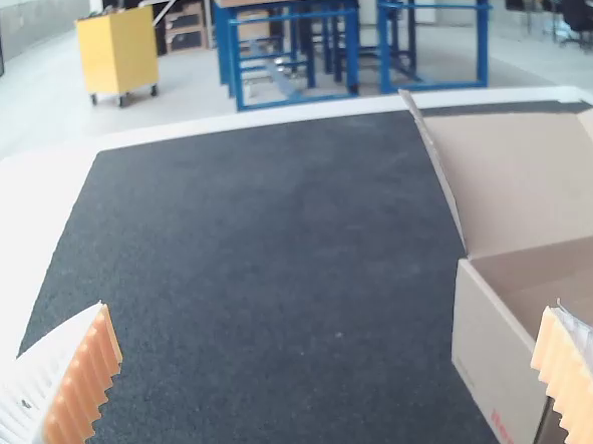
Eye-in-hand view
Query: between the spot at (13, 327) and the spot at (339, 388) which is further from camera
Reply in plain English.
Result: Between the spot at (13, 327) and the spot at (339, 388), the one lying at greater depth is the spot at (13, 327).
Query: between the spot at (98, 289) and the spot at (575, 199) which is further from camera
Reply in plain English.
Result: Between the spot at (98, 289) and the spot at (575, 199), the one lying at greater depth is the spot at (98, 289).
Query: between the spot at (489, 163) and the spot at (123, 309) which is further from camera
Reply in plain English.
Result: Between the spot at (489, 163) and the spot at (123, 309), the one lying at greater depth is the spot at (123, 309).
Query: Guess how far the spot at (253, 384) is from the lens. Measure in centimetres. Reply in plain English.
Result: From where the picture was taken, the spot at (253, 384) is about 38.8 cm away.
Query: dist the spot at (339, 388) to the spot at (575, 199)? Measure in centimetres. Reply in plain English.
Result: The straight-line distance between the spot at (339, 388) and the spot at (575, 199) is 23.0 cm.
